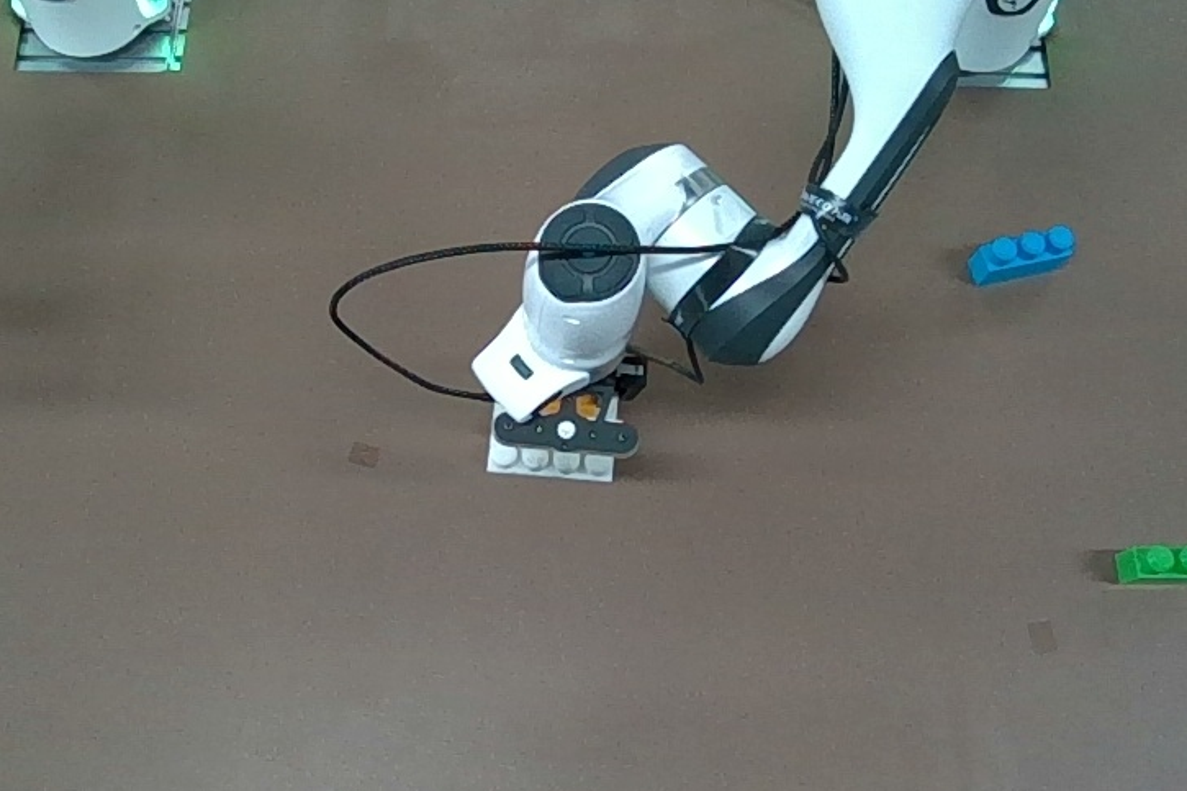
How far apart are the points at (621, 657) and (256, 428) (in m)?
0.446
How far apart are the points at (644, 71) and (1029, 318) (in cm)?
51.6
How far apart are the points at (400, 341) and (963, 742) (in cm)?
69.0
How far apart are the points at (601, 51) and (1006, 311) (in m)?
0.547
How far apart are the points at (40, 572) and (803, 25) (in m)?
1.057
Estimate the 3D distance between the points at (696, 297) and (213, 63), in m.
0.795
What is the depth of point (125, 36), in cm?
127.6
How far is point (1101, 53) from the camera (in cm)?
127.2
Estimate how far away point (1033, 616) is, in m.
1.055
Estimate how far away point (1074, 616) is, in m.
1.058
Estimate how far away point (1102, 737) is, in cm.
101.8
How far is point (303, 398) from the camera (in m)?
1.134
